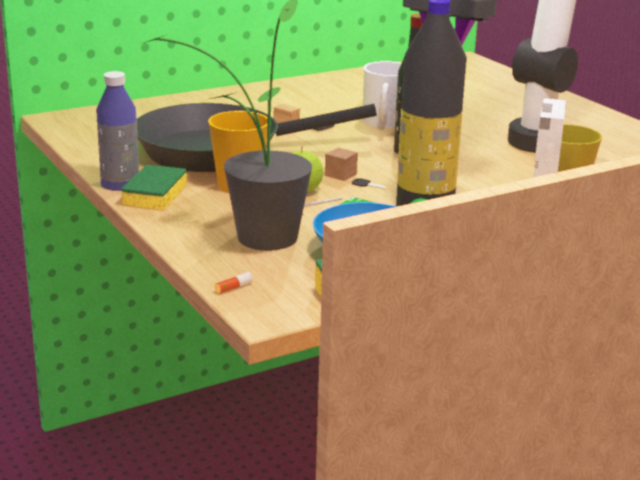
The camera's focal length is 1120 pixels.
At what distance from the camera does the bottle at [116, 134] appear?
1.66 meters
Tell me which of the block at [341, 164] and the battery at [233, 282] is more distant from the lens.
the block
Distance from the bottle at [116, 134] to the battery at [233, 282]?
0.38 meters
